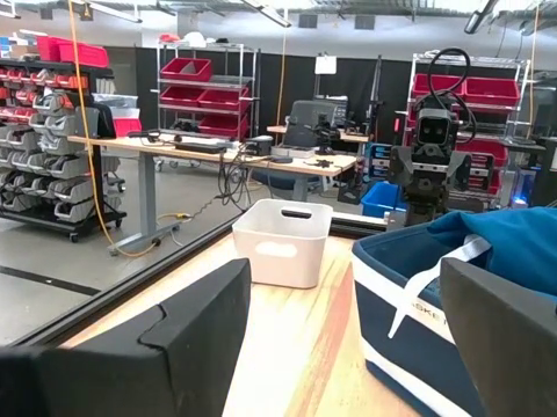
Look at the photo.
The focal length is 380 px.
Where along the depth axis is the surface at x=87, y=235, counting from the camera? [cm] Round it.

299

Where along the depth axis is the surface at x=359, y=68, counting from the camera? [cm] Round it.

461

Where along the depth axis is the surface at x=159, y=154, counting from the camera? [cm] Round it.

233

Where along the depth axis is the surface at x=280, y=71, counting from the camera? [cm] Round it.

496

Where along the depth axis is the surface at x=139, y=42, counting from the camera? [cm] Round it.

528

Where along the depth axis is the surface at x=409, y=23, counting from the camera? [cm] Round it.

463

